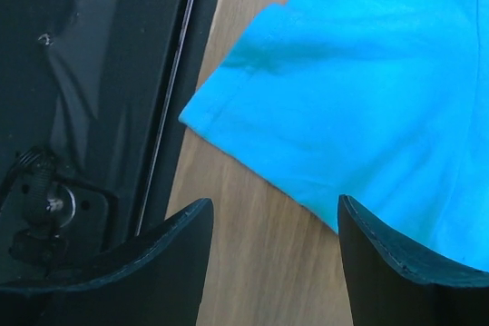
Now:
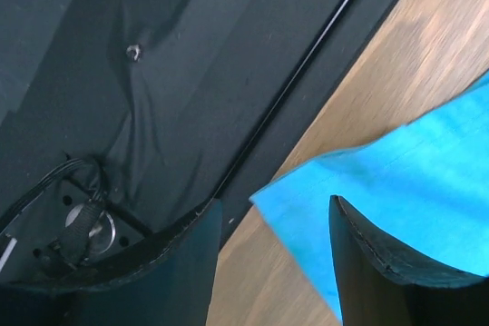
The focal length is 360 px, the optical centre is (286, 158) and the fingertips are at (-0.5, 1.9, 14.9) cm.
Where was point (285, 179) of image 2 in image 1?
[200, 90]
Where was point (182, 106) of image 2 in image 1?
[100, 70]
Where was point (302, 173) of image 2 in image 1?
[214, 80]
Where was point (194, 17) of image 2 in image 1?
out of view
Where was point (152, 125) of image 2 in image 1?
[81, 96]
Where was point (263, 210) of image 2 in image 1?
[193, 125]
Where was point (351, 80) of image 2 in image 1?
out of view
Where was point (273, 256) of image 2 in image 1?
[219, 167]
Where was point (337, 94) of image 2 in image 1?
[219, 9]
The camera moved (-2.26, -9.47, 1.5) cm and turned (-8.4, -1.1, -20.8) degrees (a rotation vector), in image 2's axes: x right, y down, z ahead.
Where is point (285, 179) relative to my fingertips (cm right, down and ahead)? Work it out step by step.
Match in image 1: (200, 90)
Lens distortion: small
Without the rotation = (200, 90) rotated by (8.4, 1.1, 20.8) degrees = (244, 8)
Disparity in y = 8 - 179 = -171 px
Pixels from centre = 8 - 158 = -150 px
Depth = (focal length · move down - pixels from centre · move ahead) / disparity = (360 · (-9.47) - (-150) · 1.5) / (-171) = (-3409.2 - (-225)) / (-171) = -3184.2 / (-171) = 18.6 cm
Right of the camera = (x - centre x) · depth / focal length = (285 - 286) · 18.6 / 360 = -0.1 cm
Down from the camera = (y - centre y) · depth / focal length = (179 - 158) · 18.6 / 360 = 1.1 cm
From the fingertips = (right, down, depth) - fingertips = (-0.1, 1.1, 18.6) - (-0.5, 1.9, 14.9) = (0.4, -0.8, 3.7) cm
If I closed now, would that point be between the fingertips? no
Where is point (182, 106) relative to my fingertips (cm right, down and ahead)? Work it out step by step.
Match in image 1: (100, 70)
Lens distortion: small
Without the rotation = (100, 70) rotated by (8.4, 1.1, 20.8) degrees = (153, -50)
Disparity in y = -50 - 106 = -156 px
Pixels from centre = -50 - 158 = -208 px
Depth = (focal length · move down - pixels from centre · move ahead) / disparity = (360 · (-9.47) - (-208) · 1.5) / (-156) = (-3409.2 - (-312)) / (-156) = -3097.2 / (-156) = 19.9 cm
Right of the camera = (x - centre x) · depth / focal length = (182 - 286) · 19.9 / 360 = -5.7 cm
Down from the camera = (y - centre y) · depth / focal length = (106 - 158) · 19.9 / 360 = -2.9 cm
From the fingertips = (right, down, depth) - fingertips = (-5.7, -2.9, 19.9) - (-0.5, 1.9, 14.9) = (-5.2, -4.8, 5.0) cm
If I closed now, would that point be between the fingertips? no
